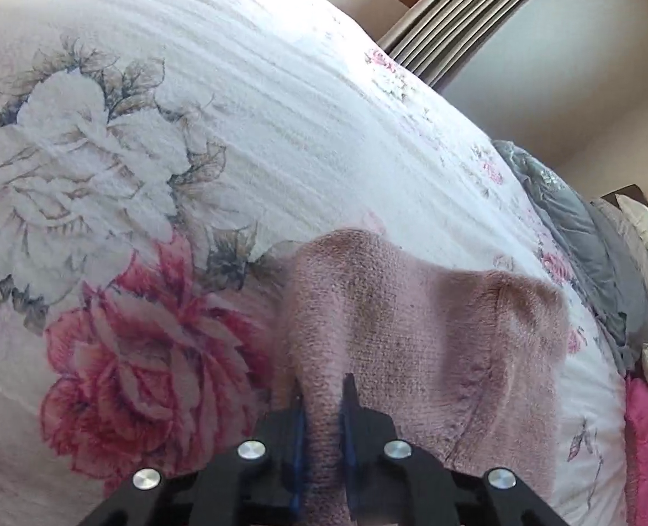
In this picture, how far from the camera is the folded pink knit sweater at x=431, y=339, in centimeters? Round it. Just the number.
Answer: 15
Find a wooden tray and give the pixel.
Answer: Not in the image.
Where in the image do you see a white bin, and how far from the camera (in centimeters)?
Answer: Can't see any white bin.
Out of pixel x=596, y=306 and pixel x=414, y=456, which is closer in?
Answer: pixel x=414, y=456
Point to the grey blanket.
Answer: x=575, y=233
